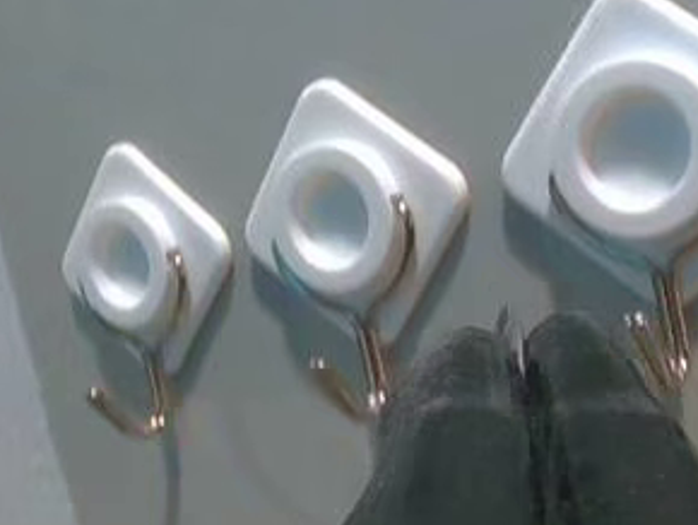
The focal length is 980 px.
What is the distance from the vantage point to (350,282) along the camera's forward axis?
0.588 ft

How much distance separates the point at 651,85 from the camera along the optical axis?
0.140 m

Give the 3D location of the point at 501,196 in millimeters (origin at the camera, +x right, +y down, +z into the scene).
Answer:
(27, -11, 165)

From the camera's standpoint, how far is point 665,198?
142 millimetres

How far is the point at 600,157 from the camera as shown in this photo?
149 millimetres

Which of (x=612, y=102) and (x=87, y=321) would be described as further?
(x=87, y=321)

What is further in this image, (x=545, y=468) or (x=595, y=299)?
(x=595, y=299)

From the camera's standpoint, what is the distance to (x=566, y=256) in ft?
0.523

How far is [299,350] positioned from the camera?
0.647ft

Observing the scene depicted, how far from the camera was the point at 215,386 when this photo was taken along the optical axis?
0.213 meters

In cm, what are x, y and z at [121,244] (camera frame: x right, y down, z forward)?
(-5.0, -0.4, 22.4)

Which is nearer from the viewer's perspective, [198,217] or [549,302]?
[549,302]

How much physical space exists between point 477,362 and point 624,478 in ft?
0.061

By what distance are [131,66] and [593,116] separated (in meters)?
0.114

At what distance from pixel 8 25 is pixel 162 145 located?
0.200 feet

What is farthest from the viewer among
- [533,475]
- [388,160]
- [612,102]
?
[388,160]

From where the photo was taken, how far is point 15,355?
0.841ft

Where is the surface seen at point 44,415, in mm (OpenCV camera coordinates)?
(-76, 39, 252)

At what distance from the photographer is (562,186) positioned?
150 millimetres

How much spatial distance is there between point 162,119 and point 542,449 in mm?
159

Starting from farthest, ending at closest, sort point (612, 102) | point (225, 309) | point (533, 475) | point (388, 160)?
point (225, 309) > point (388, 160) > point (612, 102) > point (533, 475)

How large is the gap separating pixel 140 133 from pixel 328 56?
55 mm
